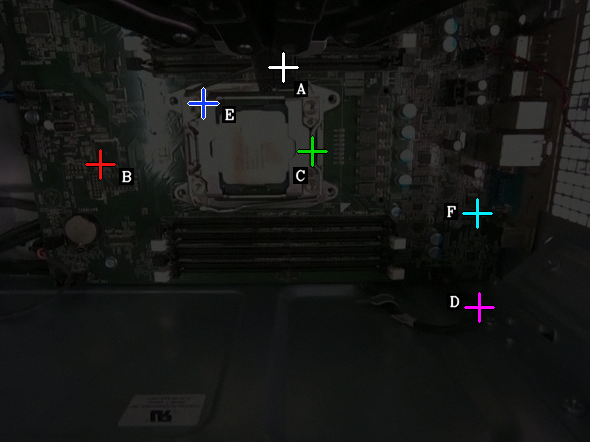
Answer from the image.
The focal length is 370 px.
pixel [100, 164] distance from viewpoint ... 22.7 centimeters.
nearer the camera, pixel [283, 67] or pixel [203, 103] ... Pixel [283, 67].
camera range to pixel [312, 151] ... 22.0 centimeters.
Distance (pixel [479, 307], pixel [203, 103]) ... 19.2 centimeters.
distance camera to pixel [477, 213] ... 23.4 centimeters.
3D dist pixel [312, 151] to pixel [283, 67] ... 8.8 centimeters.
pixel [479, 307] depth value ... 19.7 centimeters.
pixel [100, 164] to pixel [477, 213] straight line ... 24.1 centimeters.
